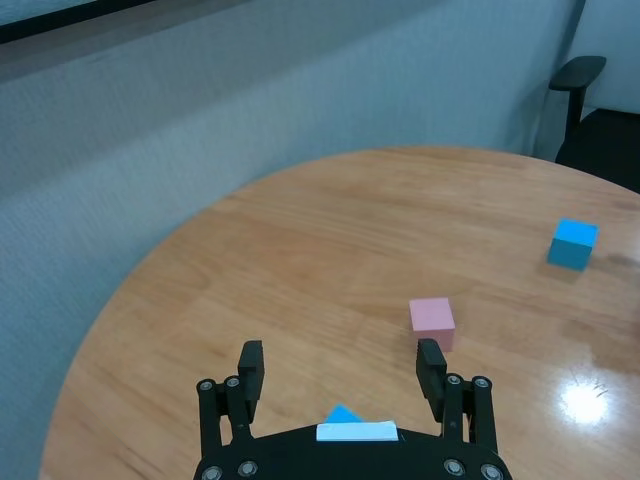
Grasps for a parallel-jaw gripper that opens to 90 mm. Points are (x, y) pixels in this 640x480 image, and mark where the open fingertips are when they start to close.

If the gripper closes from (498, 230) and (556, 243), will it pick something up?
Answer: No

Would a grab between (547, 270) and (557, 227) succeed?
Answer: Yes

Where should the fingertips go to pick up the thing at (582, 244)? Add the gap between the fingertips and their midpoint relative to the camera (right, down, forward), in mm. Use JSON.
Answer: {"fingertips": [[538, 244], [602, 259]], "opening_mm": 51, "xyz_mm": [230, 7, 353]}

